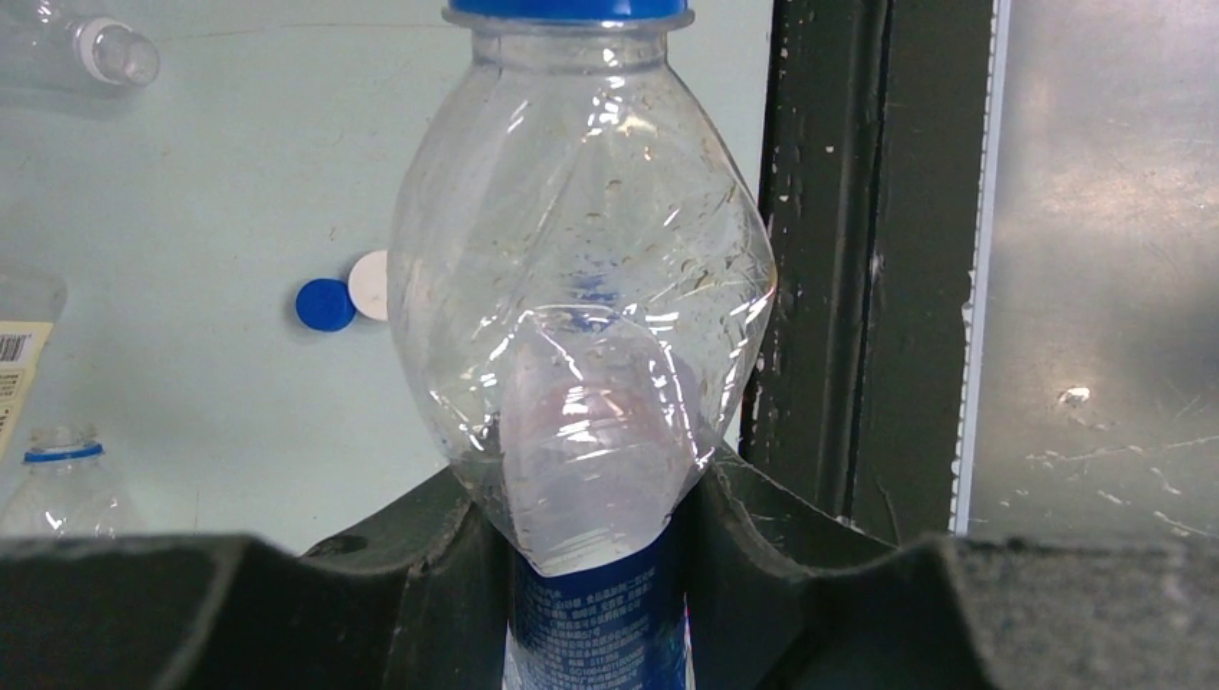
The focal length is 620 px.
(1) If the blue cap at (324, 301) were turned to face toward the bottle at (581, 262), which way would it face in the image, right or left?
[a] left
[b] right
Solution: [b]
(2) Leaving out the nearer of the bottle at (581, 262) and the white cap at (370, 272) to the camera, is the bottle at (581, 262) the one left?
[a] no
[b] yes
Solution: [a]
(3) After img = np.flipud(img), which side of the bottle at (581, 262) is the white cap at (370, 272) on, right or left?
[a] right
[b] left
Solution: [b]
